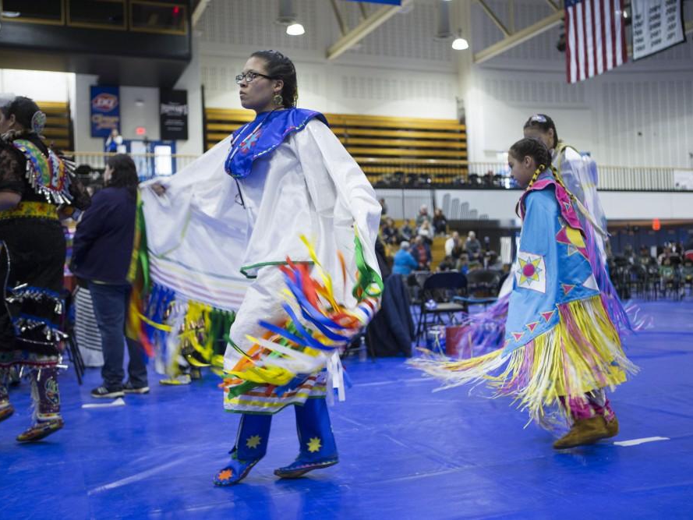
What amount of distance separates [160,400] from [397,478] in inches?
85.5

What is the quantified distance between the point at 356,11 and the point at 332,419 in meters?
17.0

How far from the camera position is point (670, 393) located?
3.72 metres

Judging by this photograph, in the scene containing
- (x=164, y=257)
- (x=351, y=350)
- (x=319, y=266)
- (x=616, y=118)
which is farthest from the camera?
(x=616, y=118)

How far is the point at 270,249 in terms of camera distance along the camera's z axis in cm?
222

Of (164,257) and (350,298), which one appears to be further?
(164,257)

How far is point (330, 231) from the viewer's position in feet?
7.37

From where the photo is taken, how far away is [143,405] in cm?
398

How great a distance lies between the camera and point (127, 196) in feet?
14.1

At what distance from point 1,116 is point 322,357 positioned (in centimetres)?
193

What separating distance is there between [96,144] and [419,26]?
9.20 metres

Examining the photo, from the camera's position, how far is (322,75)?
1891 centimetres

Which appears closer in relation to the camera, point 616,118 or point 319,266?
point 319,266

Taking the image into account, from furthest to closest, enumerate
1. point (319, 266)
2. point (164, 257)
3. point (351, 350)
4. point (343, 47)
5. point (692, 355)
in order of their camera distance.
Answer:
point (343, 47)
point (351, 350)
point (692, 355)
point (164, 257)
point (319, 266)

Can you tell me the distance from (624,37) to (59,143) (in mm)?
11737

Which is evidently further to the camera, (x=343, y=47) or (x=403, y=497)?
(x=343, y=47)

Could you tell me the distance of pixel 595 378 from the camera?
2.63 metres

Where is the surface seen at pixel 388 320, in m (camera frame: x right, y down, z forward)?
(0.34, 0.49, 6.00)

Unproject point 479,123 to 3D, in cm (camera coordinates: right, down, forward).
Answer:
(358, -367, 1988)

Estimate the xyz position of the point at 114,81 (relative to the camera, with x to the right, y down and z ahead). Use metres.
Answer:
(-4.92, -3.79, 15.74)

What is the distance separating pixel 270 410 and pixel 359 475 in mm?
405

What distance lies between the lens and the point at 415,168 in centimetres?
1895

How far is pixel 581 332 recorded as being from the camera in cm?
269
